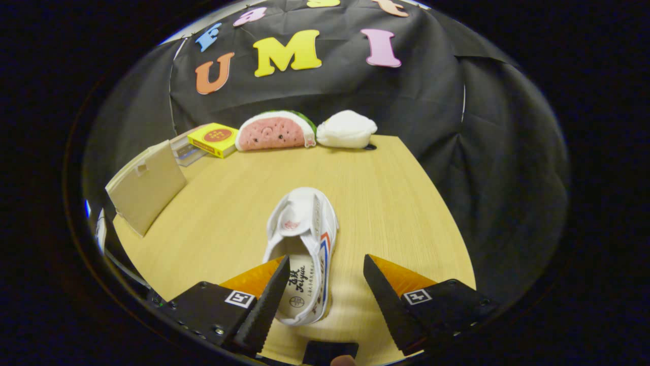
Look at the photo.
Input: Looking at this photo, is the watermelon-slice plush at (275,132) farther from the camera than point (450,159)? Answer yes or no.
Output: No
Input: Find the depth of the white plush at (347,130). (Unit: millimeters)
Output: About 446 mm from the camera.
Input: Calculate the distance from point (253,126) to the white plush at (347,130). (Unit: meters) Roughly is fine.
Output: The distance is about 0.31 m.
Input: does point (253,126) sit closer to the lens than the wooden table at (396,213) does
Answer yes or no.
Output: No
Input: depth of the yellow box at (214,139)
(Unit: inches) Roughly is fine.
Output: Depth: 20 in.
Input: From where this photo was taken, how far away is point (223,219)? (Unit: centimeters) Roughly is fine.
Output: It's 25 cm away.
